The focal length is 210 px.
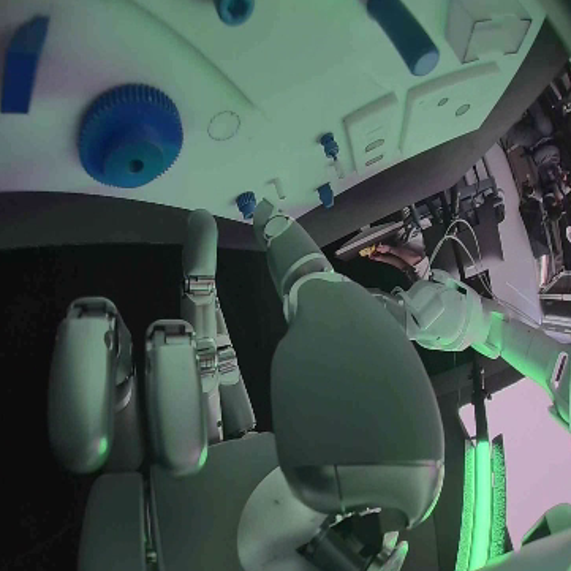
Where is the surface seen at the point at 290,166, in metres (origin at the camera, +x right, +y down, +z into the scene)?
(0.007, -0.101, 0.216)

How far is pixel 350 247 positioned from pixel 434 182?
49.71 inches

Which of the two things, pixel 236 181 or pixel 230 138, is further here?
pixel 236 181

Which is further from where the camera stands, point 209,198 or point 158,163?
point 209,198

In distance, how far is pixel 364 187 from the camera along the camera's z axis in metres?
0.353

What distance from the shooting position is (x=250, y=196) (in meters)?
0.226

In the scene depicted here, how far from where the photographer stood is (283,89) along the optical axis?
0.371 ft

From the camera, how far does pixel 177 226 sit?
235mm

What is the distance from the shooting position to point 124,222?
170 millimetres

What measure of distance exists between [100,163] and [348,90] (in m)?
0.171

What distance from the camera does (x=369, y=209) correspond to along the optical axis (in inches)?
19.78

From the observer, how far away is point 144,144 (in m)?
0.086

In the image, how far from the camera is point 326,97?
13.9 cm

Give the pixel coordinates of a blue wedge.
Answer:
(24, 64)

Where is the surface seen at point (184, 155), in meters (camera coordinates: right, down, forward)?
(-0.072, -0.079, 0.136)

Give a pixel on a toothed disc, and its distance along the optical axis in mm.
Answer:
[130, 135], 78 mm

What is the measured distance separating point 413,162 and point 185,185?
34.9 centimetres

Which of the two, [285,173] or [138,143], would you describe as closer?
[138,143]

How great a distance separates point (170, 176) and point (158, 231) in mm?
96
